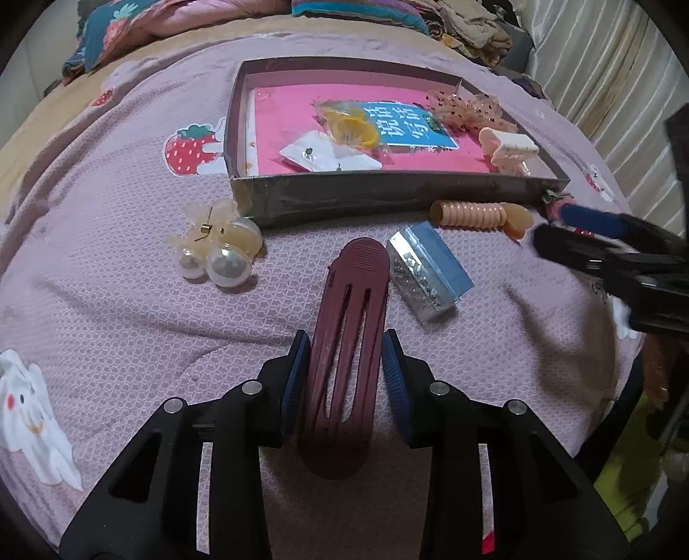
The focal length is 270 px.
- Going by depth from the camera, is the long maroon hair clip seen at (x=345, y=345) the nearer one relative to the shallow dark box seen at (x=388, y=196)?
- Yes
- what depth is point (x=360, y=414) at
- Estimated at 9.1 cm.
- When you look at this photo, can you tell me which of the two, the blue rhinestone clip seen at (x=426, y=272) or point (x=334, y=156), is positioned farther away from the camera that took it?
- Point (x=334, y=156), I'd say.
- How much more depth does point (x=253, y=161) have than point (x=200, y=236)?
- The gap is 5.9 cm.
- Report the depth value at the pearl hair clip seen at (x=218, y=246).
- 11.2 cm.
